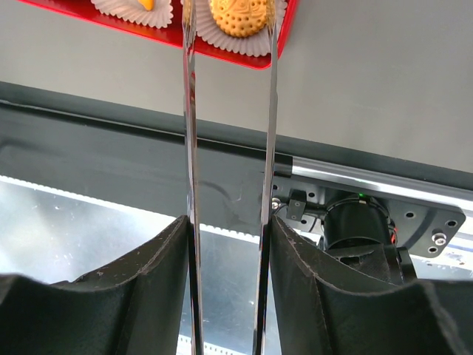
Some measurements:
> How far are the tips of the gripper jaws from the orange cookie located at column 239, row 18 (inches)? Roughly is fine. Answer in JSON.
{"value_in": 6}
